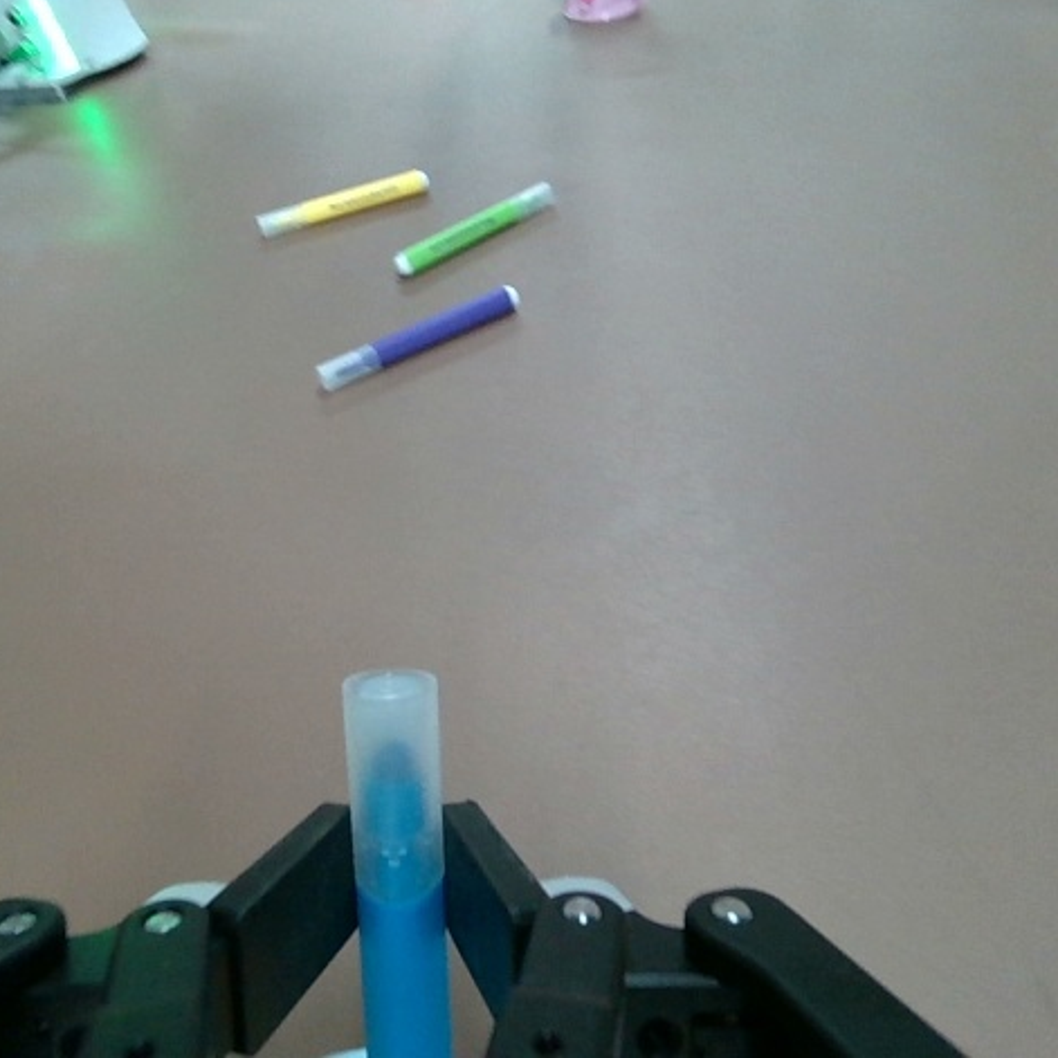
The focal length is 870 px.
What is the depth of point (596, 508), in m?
0.414
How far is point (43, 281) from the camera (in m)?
0.654
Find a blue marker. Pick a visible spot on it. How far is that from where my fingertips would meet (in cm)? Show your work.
Where the fingertips would meet: at (399, 838), depth ≈ 16.4 cm
Blue marker: at (499, 304), depth ≈ 52.9 cm
Forward = object depth - fingertip depth = 52.9 - 16.4 = 36.5 cm
Right of the fingertips ≈ 3.7 cm
Down from the fingertips ≈ -19.2 cm
Total distance = sqrt(forward^2 + right^2 + down^2) = sqrt(36.5^2 + 3.7^2 + (-19.2)^2) = 41.4 cm
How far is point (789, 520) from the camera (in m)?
0.392
